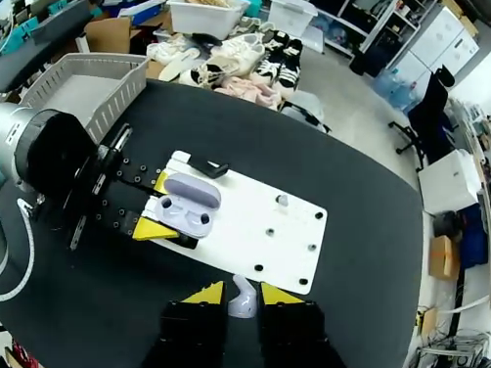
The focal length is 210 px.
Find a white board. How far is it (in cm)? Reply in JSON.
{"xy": [240, 244], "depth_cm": 31.6}
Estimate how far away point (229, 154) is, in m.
0.372
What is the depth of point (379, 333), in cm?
31.7
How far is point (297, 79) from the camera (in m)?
0.782
